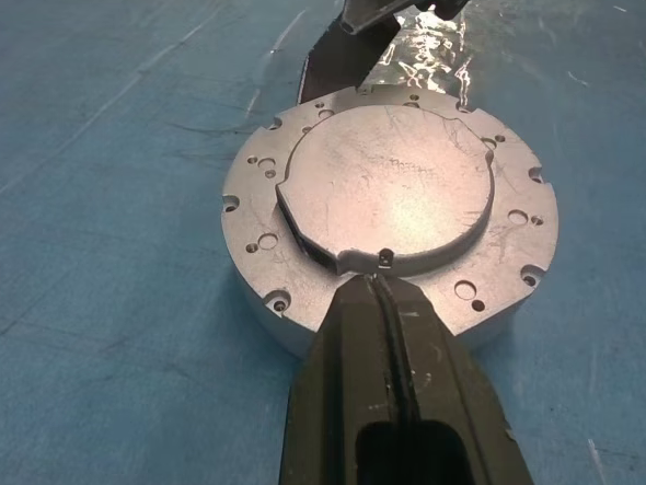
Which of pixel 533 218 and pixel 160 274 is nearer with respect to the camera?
pixel 533 218

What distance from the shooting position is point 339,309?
0.267 feet

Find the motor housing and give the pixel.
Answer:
[302,332]

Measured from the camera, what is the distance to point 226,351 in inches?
5.20

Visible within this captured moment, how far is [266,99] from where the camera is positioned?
22.0 centimetres

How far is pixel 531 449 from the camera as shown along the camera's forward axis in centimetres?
11.1

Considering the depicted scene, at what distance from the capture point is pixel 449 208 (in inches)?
4.54

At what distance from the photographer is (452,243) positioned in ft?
0.36

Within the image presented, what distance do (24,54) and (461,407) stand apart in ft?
1.03

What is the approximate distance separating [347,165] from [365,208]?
0.053ft

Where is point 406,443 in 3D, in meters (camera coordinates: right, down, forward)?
(0.012, 0.029, 0.060)

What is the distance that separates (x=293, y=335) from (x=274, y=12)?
0.25m

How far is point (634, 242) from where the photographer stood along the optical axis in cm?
15.3

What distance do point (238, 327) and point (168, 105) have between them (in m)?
0.14

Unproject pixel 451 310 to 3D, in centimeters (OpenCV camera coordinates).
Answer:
(3.2, 1.7, 10.7)

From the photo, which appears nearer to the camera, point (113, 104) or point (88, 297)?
point (88, 297)

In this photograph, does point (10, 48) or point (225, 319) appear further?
point (10, 48)

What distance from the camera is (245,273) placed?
4.41 inches
